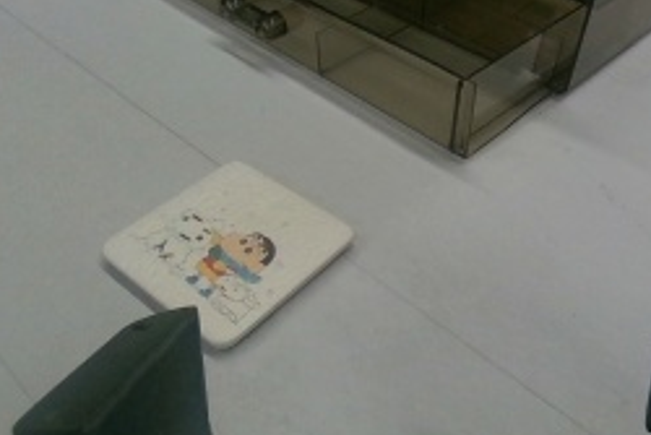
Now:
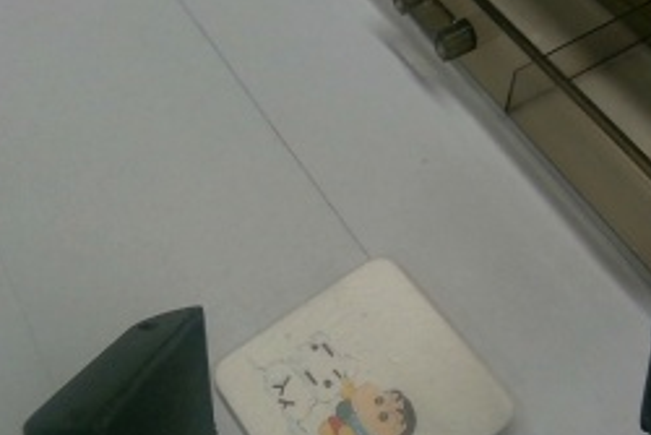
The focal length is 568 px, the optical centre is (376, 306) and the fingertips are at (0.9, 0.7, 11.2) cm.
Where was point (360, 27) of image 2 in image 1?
[201, 42]
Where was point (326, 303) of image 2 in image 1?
[193, 192]
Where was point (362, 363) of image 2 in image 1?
[226, 221]
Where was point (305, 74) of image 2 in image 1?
[159, 72]
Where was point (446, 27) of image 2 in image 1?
[262, 16]
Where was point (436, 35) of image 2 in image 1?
[255, 23]
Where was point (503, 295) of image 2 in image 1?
[335, 174]
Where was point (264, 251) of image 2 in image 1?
[137, 176]
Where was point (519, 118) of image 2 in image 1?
[332, 76]
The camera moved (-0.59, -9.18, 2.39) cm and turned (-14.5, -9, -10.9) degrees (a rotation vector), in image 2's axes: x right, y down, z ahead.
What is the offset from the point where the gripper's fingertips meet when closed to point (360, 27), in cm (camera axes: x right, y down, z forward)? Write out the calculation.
In image 1: (201, 42)
Lens distortion: small
Without the rotation = (201, 42) rotated by (14.5, 9, 10.9) degrees = (348, -174)
Shift in y = -174 − 27 = -201 px
Pixels from centre = -174 − 306 = -480 px
Depth = (focal length × move down − pixels from centre × move ahead) ÷ shift = (568 × (-9.18) − (-480) × 2.39) ÷ (-201) = (-5214.24 − (-1147.2)) ÷ (-201) = -4067.04 ÷ (-201) = 20.2 cm
Right of the camera = (x − centre x) × depth ÷ focal length = (360 − 376) × 20.2 ÷ 568 = -0.6 cm
Down from the camera = (y − centre y) × depth ÷ focal length = (27 − 306) × 20.2 ÷ 568 = -9.9 cm
From the fingertips = (right, down, depth) − fingertips = (-0.6, -9.9, 20.2) − (0.9, 0.7, 11.2) = (-1.5, -10.6, 9.0) cm
Between the fingers? no
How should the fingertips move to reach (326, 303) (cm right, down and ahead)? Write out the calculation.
In image 1: (193, 192)
Lens distortion: small
Without the rotation = (193, 192) rotated by (14.5, 9, 10.9) degrees = (315, 11)
Shift in y = 11 − 303 = -292 px
Pixels from centre = 11 − 306 = -295 px
Depth = (focal length × move down − pixels from centre × move ahead) ÷ shift = (568 × (-9.18) − (-295) × 2.39) ÷ (-292) = (-5214.24 − (-705.05)) ÷ (-292) = -4509.19 ÷ (-292) = 15.4 cm
Right of the camera = (x − centre x) × depth ÷ focal length = (326 − 376) × 15.4 ÷ 568 = -1.4 cm
Down from the camera = (y − centre y) × depth ÷ focal length = (303 − 306) × 15.4 ÷ 568 = -0.1 cm
From the fingertips = (right, down, depth) − fingertips = (-1.4, -0.1, 15.4) − (0.9, 0.7, 11.2) = (-2.3, -0.8, 4.2) cm
Between the fingers? no
